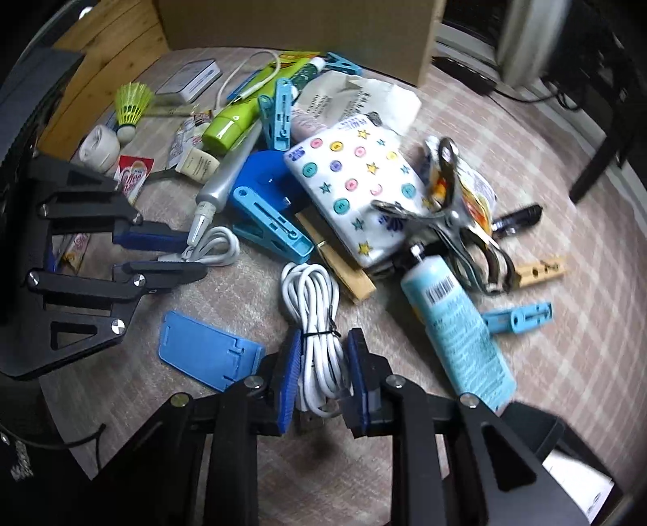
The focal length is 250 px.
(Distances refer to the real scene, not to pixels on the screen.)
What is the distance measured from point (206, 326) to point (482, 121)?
0.865ft

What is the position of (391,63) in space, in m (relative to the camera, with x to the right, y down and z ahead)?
(0.061, -0.186, 0.162)

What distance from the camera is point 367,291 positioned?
12.5 centimetres

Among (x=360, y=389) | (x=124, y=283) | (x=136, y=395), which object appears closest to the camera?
(x=360, y=389)

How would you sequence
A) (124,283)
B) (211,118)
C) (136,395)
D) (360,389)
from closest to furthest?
(360,389) < (124,283) < (136,395) < (211,118)

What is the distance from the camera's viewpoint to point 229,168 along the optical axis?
0.430 feet

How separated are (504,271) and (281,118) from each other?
0.537 feet

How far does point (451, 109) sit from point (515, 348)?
7.49 inches

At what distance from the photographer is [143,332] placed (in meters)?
0.148

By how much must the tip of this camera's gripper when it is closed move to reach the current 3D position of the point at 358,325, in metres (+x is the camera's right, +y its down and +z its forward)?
(0.017, -0.007, 0.001)

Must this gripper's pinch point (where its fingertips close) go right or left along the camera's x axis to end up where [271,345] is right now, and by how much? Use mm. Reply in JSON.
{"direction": "left", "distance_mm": 31}

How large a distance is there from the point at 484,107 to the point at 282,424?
10.61 inches

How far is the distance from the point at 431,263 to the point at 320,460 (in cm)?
12.4

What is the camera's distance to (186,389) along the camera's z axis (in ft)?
0.439

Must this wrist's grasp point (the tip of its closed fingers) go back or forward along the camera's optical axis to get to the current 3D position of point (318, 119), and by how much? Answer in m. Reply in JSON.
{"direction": "forward", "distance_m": 0.028}

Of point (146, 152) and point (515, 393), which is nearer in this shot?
point (515, 393)

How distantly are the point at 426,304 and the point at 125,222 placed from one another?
170 mm

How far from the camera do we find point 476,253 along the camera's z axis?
0.109 meters

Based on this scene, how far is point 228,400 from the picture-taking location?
66 millimetres

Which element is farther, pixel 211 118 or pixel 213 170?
pixel 211 118

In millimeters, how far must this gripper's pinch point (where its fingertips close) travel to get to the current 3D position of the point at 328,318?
15

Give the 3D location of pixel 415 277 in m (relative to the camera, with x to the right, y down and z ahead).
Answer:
(0.042, 0.003, 0.109)

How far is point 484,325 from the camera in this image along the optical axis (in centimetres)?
10.7

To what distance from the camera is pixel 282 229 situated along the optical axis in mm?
130

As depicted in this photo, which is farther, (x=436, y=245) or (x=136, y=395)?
(x=136, y=395)

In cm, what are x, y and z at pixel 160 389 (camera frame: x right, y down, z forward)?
(-11.8, 8.6, 13.6)

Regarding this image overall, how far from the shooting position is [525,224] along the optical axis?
0.123 m
